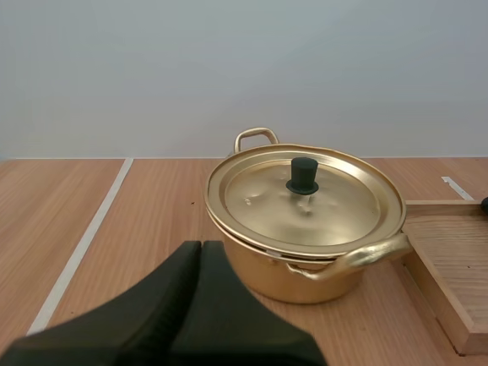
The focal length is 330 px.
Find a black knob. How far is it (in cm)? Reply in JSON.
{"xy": [302, 184], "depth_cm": 27.7}
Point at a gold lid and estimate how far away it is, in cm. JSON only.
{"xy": [355, 210], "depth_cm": 26.6}
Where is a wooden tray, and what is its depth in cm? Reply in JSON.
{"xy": [454, 264], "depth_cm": 29.9}
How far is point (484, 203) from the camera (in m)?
0.342
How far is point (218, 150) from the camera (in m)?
0.497
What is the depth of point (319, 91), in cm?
45.3
